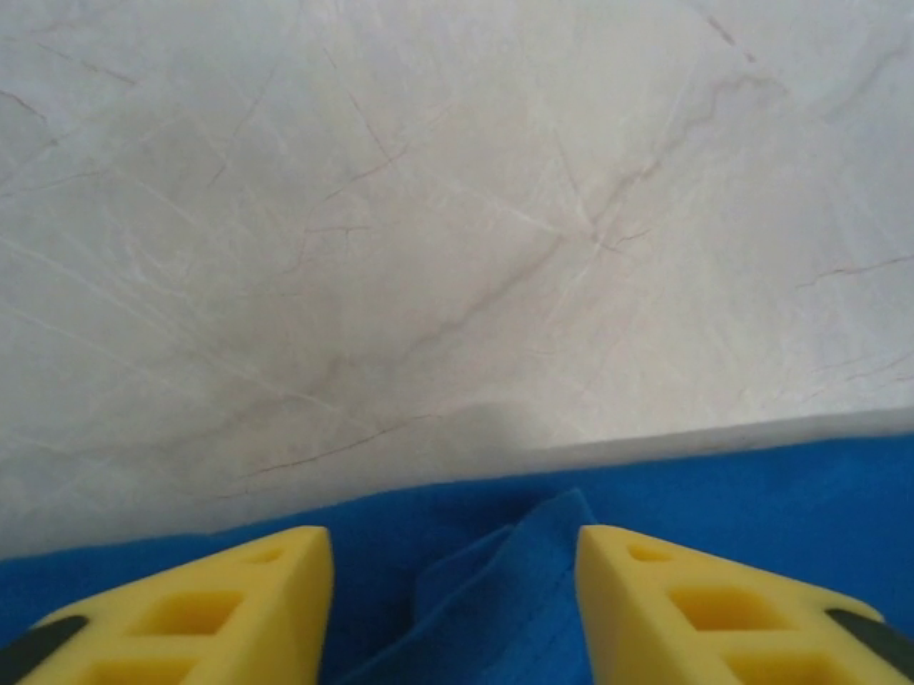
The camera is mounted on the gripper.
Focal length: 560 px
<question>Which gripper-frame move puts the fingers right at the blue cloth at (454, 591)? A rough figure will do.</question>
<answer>Right 0.00m; down 0.03m; forward 0.02m.</answer>
